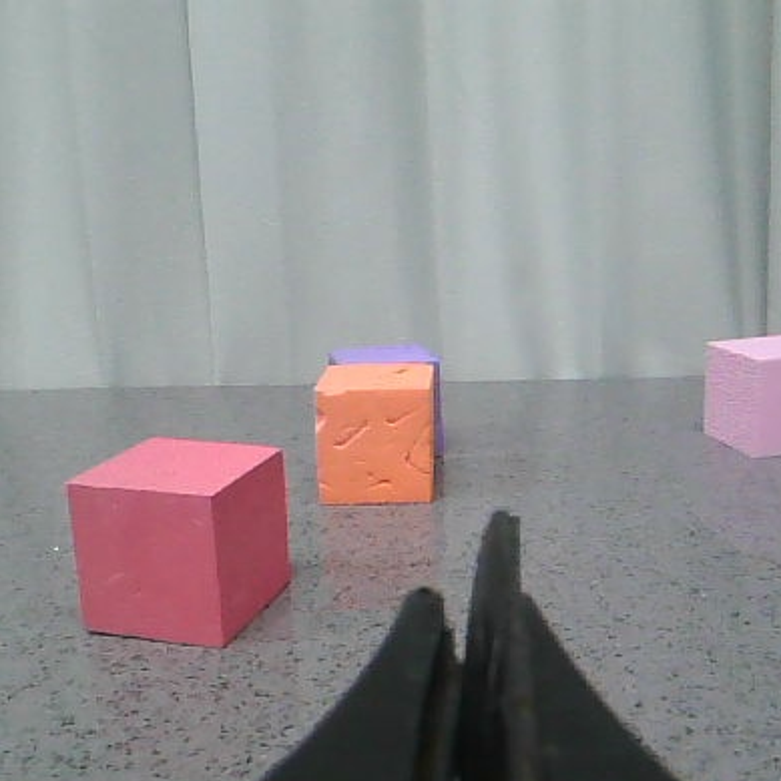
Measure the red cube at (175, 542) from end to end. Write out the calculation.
Real size ~ 8.1 cm
Edge pixels: (74, 548), (287, 536)
Size in pixels = sqrt((287 - 74)**2 + (548 - 536)**2) = 213 px
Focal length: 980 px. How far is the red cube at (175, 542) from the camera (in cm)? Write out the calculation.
Distance = focal length * real size / size in pixels = 980 * 8.1 / 213 = 37.3 cm
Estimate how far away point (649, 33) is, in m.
0.727
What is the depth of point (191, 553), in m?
0.359
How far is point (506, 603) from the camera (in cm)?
11.2
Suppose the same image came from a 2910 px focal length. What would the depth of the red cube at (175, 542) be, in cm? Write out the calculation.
Distance = focal length * real size / size in pixels = 2910 * 8.1 / 213 = 110.7 cm
